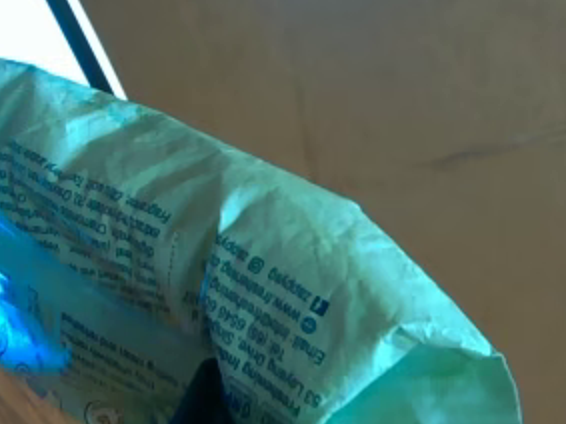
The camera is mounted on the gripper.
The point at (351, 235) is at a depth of 3.4 in.
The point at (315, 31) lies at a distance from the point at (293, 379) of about 7.2 in.
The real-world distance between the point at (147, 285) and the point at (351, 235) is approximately 1.2 in.
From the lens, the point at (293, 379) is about 3.1 in away.
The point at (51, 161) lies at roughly 3.9 in from the camera.
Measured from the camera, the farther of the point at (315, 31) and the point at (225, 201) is the point at (315, 31).
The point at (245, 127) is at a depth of 10.4 in.
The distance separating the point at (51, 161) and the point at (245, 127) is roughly 6.6 in.
